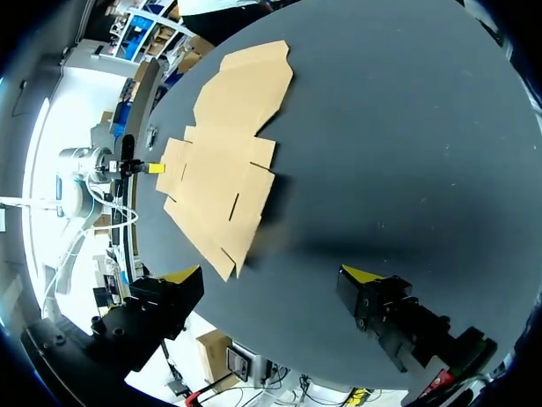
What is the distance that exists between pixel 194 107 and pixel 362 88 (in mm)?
373

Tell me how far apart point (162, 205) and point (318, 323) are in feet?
1.546

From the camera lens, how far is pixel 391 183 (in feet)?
0.494

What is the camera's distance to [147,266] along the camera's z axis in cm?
56.6

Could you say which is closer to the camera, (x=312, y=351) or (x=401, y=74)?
(x=401, y=74)

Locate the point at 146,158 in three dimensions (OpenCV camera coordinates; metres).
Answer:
(-0.506, -0.186, 0.616)

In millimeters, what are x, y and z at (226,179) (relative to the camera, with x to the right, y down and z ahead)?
(-70, -38, 286)

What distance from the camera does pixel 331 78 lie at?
18.8 cm

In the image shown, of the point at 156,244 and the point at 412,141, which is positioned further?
the point at 156,244

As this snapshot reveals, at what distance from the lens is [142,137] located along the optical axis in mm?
1566

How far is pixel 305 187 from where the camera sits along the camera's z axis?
0.675 ft

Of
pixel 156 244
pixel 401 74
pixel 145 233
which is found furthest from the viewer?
pixel 145 233

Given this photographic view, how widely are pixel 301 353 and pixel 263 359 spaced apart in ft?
3.206

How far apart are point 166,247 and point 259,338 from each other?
1.110 feet

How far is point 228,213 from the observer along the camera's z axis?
0.280m

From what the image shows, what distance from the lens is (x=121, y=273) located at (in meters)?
1.227

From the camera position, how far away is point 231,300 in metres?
0.270

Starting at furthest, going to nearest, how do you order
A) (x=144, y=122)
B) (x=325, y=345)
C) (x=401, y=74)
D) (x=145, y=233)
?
1. (x=144, y=122)
2. (x=145, y=233)
3. (x=325, y=345)
4. (x=401, y=74)

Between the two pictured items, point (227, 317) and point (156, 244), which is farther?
point (156, 244)

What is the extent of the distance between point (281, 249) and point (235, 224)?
0.085 metres

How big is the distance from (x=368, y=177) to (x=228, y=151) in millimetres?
213

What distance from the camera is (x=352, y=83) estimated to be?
172 millimetres

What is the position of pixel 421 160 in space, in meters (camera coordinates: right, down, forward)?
(0.144, -0.041, 0.131)
